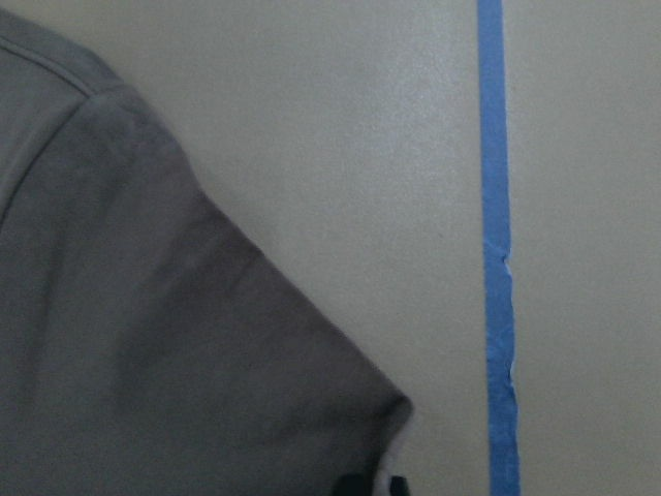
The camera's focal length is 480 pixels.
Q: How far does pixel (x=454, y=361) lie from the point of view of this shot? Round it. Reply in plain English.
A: 17 cm or so.
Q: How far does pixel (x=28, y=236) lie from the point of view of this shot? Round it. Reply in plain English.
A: 17 cm or so.
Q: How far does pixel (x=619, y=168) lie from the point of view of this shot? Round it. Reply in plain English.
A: 18 cm or so.
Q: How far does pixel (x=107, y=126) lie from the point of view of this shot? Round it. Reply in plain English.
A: 18 cm or so.
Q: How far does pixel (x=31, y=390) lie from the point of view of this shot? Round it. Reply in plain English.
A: 16 cm or so.
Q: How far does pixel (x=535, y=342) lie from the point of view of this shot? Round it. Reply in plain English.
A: 17 cm or so.
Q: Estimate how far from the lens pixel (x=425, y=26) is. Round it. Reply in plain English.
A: Close to 20 cm.
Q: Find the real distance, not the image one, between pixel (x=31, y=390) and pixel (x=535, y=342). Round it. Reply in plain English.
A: Somewhere around 18 cm.
